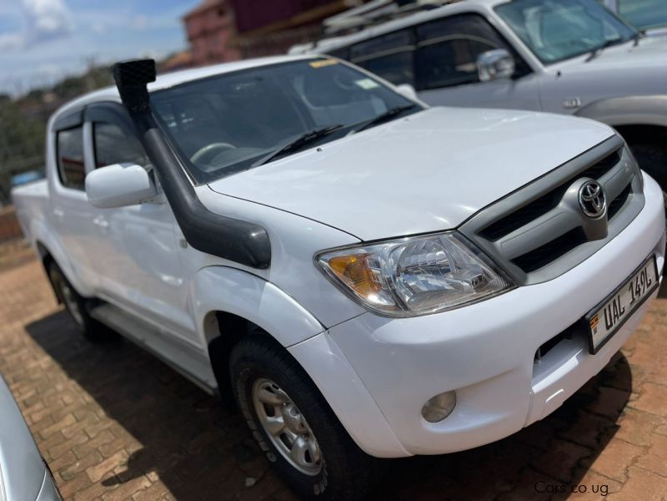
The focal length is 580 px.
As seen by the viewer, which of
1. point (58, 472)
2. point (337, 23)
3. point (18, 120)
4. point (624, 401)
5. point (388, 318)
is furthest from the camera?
point (18, 120)

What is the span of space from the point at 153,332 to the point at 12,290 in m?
5.28

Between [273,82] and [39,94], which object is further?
[39,94]

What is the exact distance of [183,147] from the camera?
2686 mm

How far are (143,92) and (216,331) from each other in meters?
1.20

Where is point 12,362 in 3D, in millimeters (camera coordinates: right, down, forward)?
(-2809, 980, 5094)

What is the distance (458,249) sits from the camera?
72.5 inches

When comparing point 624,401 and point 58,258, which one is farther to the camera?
point 58,258

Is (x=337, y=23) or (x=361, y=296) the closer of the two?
(x=361, y=296)

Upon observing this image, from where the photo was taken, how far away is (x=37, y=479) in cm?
193

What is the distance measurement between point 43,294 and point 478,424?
676cm

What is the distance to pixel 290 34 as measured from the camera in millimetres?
15977

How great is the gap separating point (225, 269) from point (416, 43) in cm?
342

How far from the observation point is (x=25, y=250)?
411 inches

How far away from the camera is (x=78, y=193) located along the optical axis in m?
3.79

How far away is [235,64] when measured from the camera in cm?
343

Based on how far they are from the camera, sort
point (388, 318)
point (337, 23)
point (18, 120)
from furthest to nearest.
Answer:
point (18, 120) → point (337, 23) → point (388, 318)

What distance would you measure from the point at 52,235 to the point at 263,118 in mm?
2408

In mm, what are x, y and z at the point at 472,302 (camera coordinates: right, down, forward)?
(432, 162, 1814)

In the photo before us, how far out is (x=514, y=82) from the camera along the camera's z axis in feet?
13.6

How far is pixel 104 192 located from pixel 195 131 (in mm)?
518

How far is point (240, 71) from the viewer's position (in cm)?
329

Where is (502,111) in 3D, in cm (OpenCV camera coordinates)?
(86, -71, 297)
